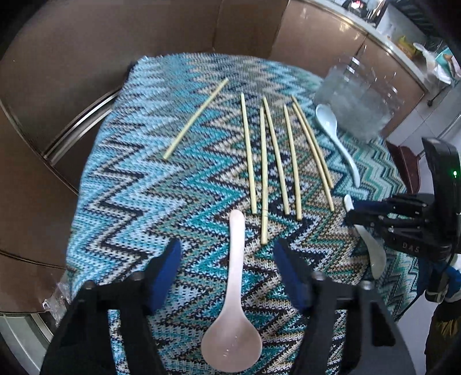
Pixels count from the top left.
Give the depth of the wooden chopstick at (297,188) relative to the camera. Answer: Estimated at 0.186 metres.
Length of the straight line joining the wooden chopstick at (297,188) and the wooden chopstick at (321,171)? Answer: About 0.053 metres apart.
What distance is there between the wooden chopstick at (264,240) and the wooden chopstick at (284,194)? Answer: I get 0.055 metres.
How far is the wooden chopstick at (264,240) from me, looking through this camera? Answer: That's 0.158 metres.
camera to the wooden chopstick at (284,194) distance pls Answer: 0.181 metres, roughly.
